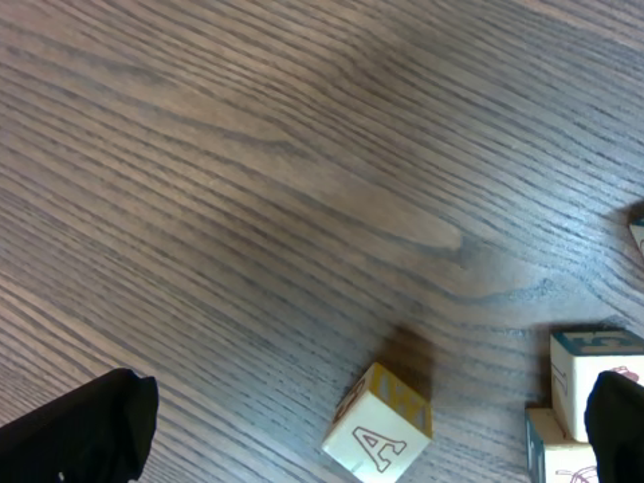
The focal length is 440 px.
### What's the distance from my viewpoint to the point at (400, 191)? Answer in centimetres. Reply in plain English.
About 18 cm from the camera.

### From where the camera is, is the point at (637, 42) the more distant one compared to the point at (197, 232)?
no

### Camera-to-point at (273, 246) range? Answer in centimetres. Reply in plain English.
19 cm, roughly.

### In the actual world, the point at (93, 365) is how far from the point at (315, 46)? Answer in centimetres. Reply in plain English.
Estimated: 18 cm.

### Compute the depth of the point at (315, 46) in camera coordinates. Answer in centimetres. Reply in plain English.
Depth: 18 cm.

### If I drew a straight line from the point at (273, 246) to the point at (197, 232), how long would it be? Answer in centimetres. Reply in plain English.
About 4 cm apart.

### I need the actual distance from the point at (400, 191) to the point at (637, 42), not the on-screen one. Answer in centimetres. Reply in plain English.
About 11 cm apart.

